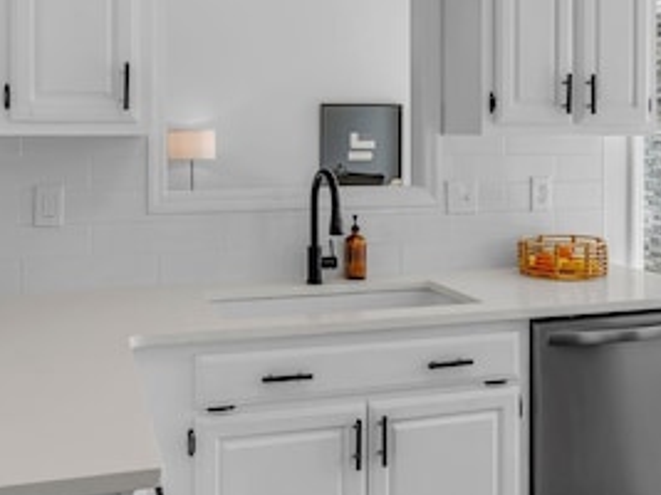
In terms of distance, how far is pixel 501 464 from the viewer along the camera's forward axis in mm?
2469

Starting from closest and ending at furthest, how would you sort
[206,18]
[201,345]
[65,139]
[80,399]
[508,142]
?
[80,399]
[201,345]
[65,139]
[508,142]
[206,18]

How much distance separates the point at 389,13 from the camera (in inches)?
211

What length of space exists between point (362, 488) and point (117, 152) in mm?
1228

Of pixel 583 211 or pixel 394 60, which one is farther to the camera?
pixel 394 60

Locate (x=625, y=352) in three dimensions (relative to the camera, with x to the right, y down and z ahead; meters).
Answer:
(0.84, 0.29, 2.53)

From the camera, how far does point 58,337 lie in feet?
6.88

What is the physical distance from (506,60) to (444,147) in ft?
1.47

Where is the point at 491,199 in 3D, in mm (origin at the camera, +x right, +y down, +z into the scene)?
(571, -176, 3105)

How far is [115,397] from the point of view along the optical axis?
161 centimetres

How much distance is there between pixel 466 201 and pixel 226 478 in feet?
4.36

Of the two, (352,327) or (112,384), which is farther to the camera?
(352,327)

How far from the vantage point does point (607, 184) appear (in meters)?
3.27

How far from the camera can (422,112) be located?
297cm

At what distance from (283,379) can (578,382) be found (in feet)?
2.78

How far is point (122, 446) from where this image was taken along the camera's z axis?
4.46 feet

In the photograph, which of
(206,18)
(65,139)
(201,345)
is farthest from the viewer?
(206,18)

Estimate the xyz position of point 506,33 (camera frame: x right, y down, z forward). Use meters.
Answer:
(0.54, -0.66, 2.66)

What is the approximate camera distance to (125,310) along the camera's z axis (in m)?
2.41

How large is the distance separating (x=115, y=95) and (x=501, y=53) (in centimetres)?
117

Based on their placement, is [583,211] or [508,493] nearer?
[508,493]

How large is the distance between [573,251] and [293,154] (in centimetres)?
264

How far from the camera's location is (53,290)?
106 inches
